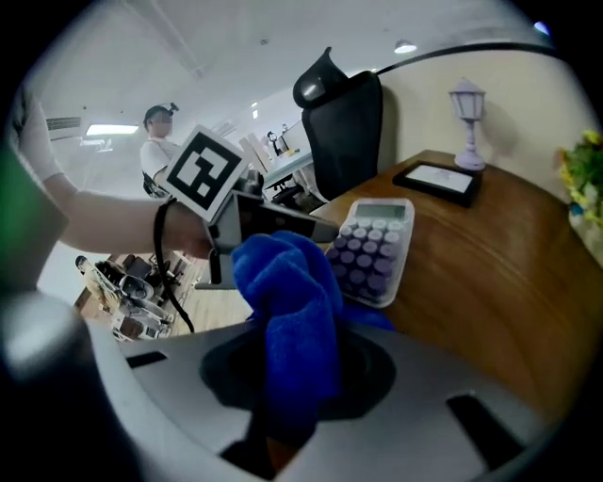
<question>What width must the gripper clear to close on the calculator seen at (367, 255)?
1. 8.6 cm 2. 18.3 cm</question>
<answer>1</answer>
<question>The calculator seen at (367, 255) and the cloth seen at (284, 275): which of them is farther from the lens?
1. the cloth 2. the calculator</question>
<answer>2</answer>
